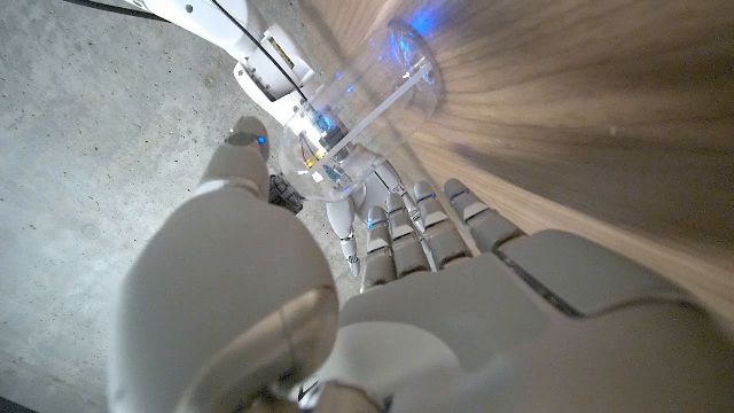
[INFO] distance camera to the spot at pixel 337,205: 36.8cm.
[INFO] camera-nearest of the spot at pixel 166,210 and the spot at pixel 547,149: The spot at pixel 547,149.
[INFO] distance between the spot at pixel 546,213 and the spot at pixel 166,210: 94.1cm.
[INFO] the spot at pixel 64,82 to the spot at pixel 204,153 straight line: 33.4cm.
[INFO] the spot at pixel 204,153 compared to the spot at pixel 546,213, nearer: The spot at pixel 546,213.
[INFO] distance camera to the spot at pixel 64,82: 63.8cm.
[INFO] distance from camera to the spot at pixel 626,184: 9.4cm.
